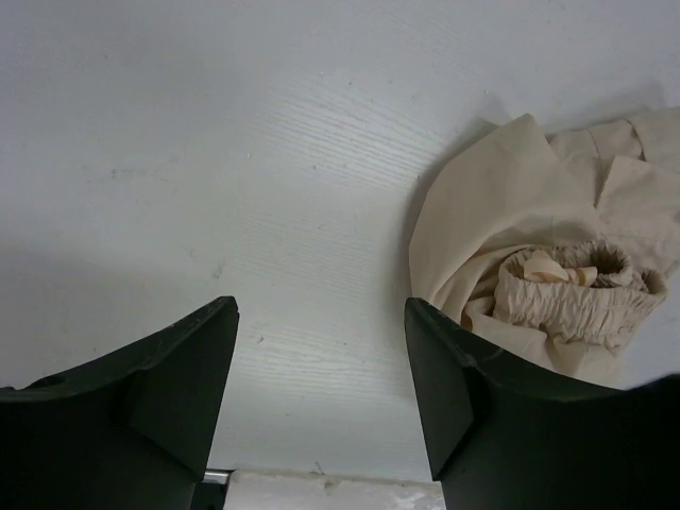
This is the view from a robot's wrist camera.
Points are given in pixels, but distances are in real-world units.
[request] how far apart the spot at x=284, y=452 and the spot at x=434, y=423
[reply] 28.3 cm.
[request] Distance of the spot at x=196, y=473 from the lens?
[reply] 10.9 cm.
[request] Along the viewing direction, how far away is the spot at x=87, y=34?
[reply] 25.5 cm.
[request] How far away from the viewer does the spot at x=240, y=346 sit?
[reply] 32.4 cm.
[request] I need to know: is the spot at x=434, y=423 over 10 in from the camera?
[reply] No.
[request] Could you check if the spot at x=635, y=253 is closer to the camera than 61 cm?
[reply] Yes.
